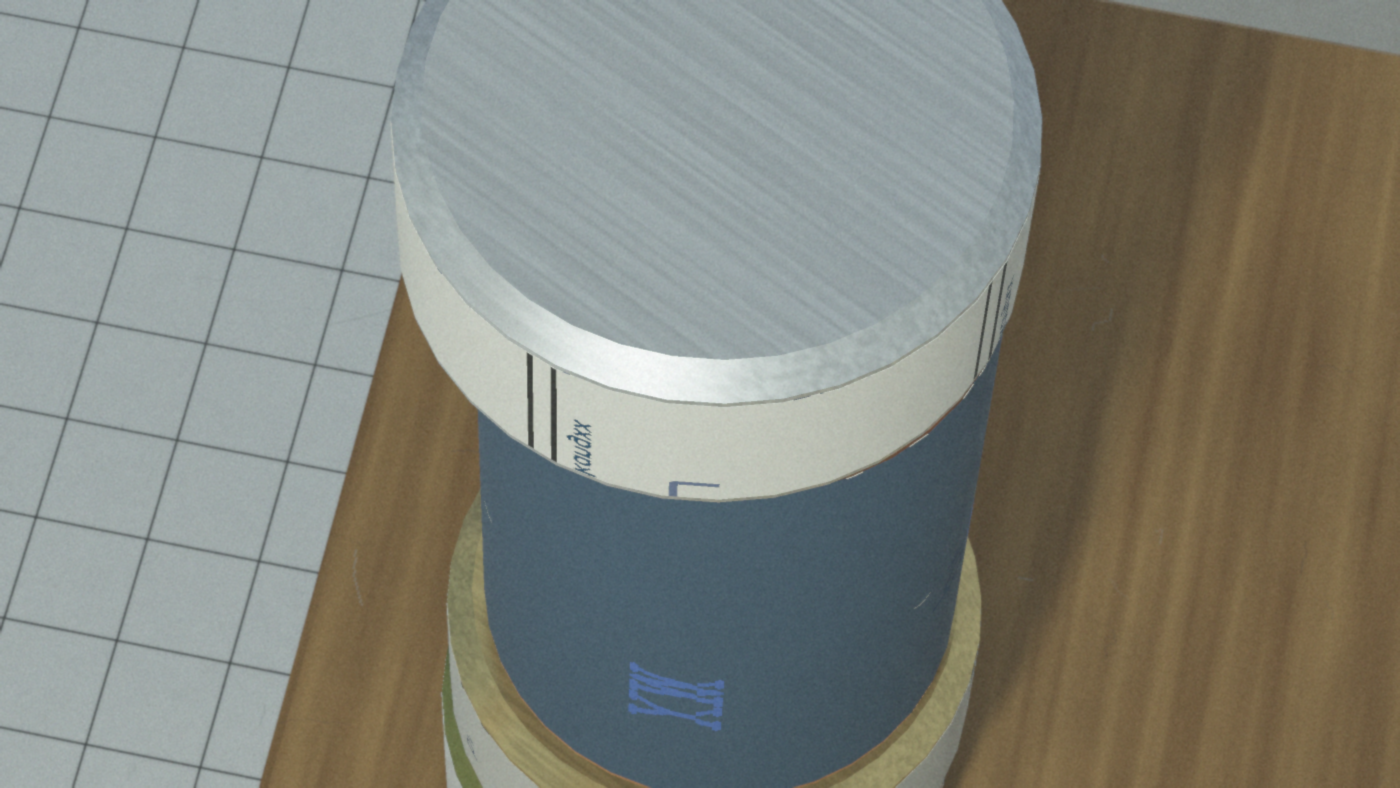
Give me the depth of the point at x=464, y=777. I need it in mm. Digits only.
=> 734
State how much farther from the camera the point at x=246, y=290 is than the can near x=714, y=225. I need it in mm. Digits only.
=> 1042
What's the 3D distance the can near x=714, y=225 to the point at x=1273, y=66 in mm? Digits only.
=> 294
Who is nearer to the camera, the point at x=1011, y=93 or the point at x=1273, y=66?
=> point at x=1011, y=93
What distance is there between the point at x=1011, y=93 and the point at x=1018, y=7 in mm? Digits only.
=> 268
Would you say the point at x=1018, y=7 or the point at x=384, y=91 is farther from the camera?
=> point at x=384, y=91
